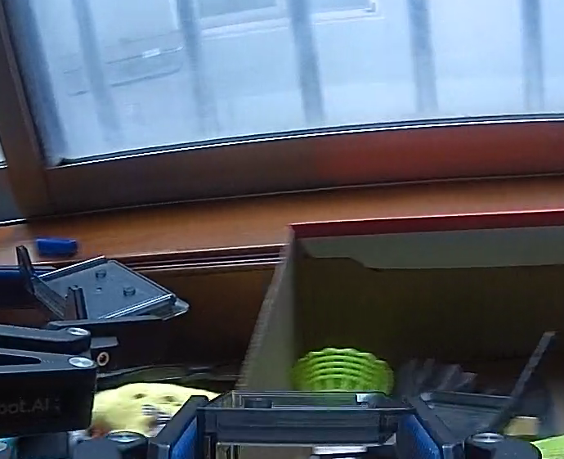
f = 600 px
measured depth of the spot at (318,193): 0.505 metres.
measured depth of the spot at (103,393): 0.373 metres.
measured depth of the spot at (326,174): 0.506 metres.
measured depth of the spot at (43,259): 0.485 metres.
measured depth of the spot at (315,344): 0.431 metres.
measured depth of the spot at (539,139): 0.462 metres.
